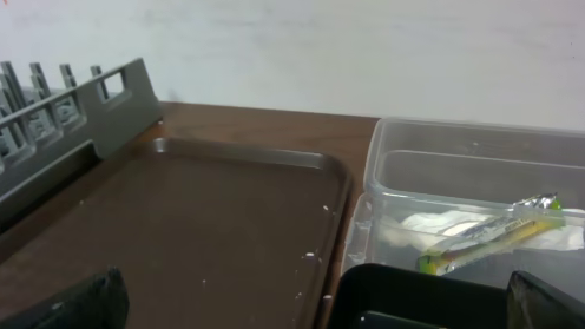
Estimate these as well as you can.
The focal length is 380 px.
Tell me whether the dark brown serving tray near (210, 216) is left or right of the end effector.
left
The dark brown serving tray is how far from the camera (centimeters)? Leave out the unit.
39.4
